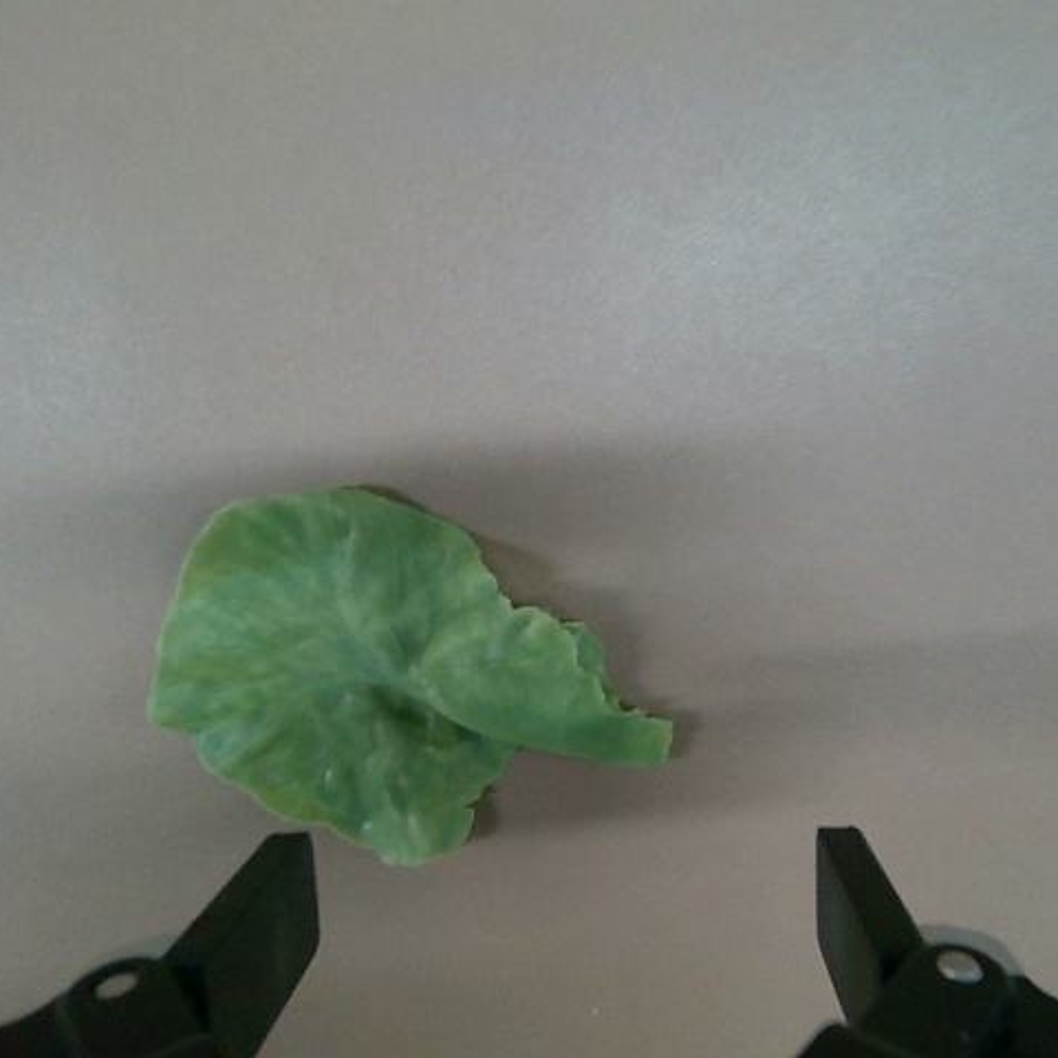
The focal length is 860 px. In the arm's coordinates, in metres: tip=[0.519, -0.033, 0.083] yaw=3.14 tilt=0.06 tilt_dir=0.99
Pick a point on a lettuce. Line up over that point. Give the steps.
Lettuce: pixel (351, 673)
Going straight down, the gripper lands at: (593, 693)
Offset right in the image ≈ -0.071 m
Offset up in the image ≈ 0.005 m
Image right, in the arm's axes = (cos(yaw), sin(yaw)) = (cos(3.14), sin(3.14)) = (-1.000, 0.002)
Image up, in the arm's axes = (-sin(yaw), cos(yaw)) = (-0.002, -1.000)
Move = offset right · image right + offset up · image up = -0.071 · (-1.000, 0.002) + 0.005 · (-0.002, -1.000) = (0.071, -0.005) m
New position = tip + move = (0.519, -0.033) + (0.071, -0.005) = (0.590, -0.038) m
Length of the move = √(0.071² + (-0.005)²) = 0.071 m
Lined up before moving (within 0.02 m)? 0.071 ≥ 0.02, so no
